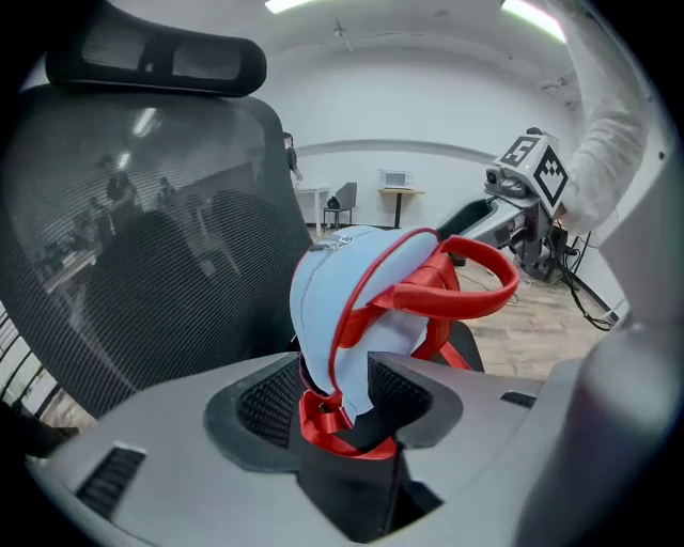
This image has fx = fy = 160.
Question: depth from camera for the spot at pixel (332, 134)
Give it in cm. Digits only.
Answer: 211

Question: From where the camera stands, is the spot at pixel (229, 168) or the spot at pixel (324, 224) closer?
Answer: spot at pixel (229, 168)

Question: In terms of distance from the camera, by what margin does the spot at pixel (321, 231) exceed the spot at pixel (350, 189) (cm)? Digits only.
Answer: 55

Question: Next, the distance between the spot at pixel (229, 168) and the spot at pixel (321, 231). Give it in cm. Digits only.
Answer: 267

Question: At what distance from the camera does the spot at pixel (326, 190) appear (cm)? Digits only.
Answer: 263

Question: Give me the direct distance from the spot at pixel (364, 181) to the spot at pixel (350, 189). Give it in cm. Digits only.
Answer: 45

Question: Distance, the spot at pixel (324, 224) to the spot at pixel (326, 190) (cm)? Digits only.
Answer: 65

